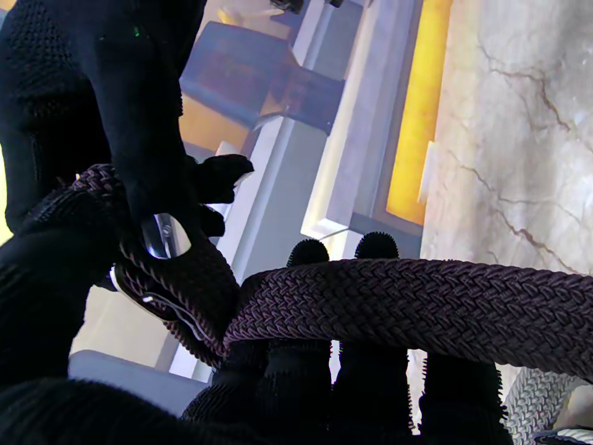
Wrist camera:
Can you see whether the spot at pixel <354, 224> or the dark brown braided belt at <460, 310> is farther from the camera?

The spot at pixel <354, 224>.

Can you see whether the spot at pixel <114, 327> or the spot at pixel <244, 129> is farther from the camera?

The spot at pixel <244, 129>.

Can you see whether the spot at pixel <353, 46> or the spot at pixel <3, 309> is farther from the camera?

The spot at pixel <353, 46>.

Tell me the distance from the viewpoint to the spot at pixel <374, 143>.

55.5 cm.

